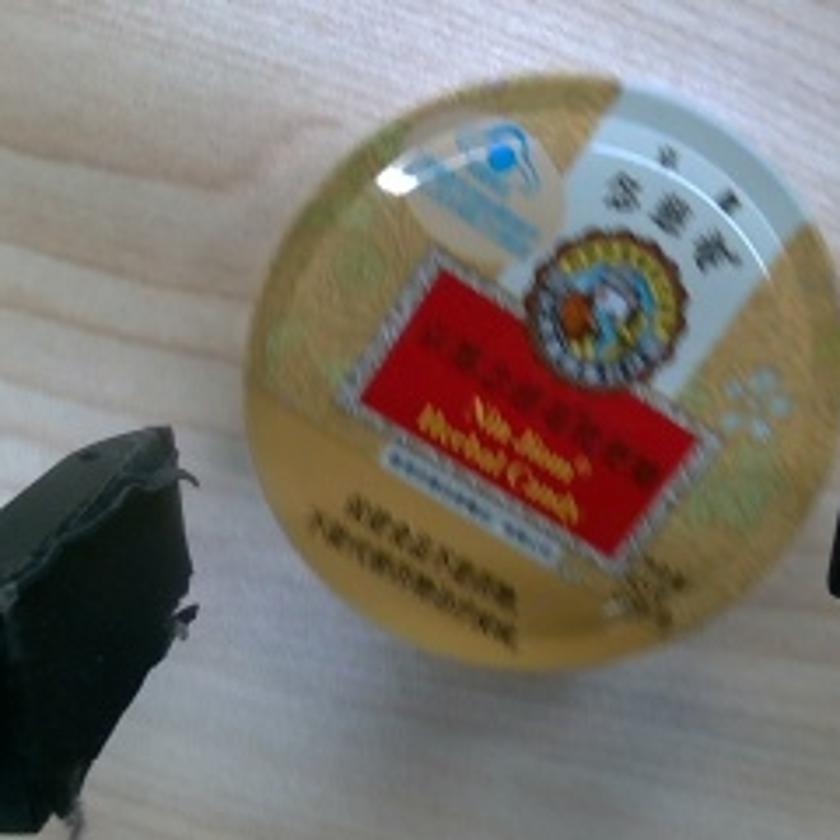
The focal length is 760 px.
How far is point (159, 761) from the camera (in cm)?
12.3
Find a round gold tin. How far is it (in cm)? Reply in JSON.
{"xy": [547, 344], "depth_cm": 8.4}
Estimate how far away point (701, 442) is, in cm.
8.7
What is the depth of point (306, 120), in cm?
9.9
